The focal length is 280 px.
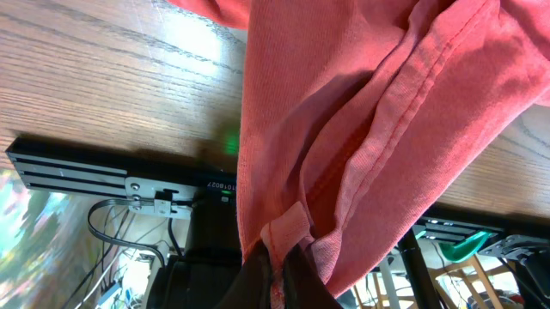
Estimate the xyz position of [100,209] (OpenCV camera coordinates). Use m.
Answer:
(-0.187, 0.057, 0.295)

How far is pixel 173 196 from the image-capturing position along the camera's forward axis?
11.61 inches

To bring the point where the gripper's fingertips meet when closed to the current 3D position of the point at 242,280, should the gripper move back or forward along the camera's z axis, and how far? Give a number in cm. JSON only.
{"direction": "back", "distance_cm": 3.0}

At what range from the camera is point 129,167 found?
11.05 inches

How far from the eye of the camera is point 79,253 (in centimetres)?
138.1

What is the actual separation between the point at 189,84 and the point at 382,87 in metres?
0.15

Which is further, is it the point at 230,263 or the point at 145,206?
the point at 145,206

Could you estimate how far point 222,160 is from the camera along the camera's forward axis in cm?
29.8

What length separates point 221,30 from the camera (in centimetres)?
19.9

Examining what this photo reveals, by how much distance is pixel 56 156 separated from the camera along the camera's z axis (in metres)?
0.27

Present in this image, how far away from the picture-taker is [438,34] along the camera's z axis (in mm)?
164

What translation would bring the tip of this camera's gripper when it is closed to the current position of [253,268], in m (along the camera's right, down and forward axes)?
(-0.005, -0.005, -0.024)

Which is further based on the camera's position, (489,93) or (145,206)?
(145,206)

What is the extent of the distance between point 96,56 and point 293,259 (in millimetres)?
221

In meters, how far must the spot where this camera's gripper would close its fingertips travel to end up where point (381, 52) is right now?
0.13

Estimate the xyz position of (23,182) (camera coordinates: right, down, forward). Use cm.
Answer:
(-26.2, 2.8, 28.6)

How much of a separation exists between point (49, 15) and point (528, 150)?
453mm

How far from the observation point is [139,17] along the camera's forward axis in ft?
0.62

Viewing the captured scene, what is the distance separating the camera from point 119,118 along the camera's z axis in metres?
0.25

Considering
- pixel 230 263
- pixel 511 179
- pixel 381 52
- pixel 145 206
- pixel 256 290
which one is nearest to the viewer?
pixel 256 290

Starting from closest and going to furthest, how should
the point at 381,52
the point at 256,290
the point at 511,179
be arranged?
the point at 256,290 < the point at 381,52 < the point at 511,179

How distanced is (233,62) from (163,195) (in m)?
0.16

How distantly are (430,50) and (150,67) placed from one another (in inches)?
7.82

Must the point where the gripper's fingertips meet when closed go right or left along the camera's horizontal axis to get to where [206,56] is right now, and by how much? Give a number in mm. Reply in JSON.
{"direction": "left", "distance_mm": 53}

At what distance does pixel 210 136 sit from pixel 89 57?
0.11m

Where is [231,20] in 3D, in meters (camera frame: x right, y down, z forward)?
(-0.029, -0.085, 0.175)
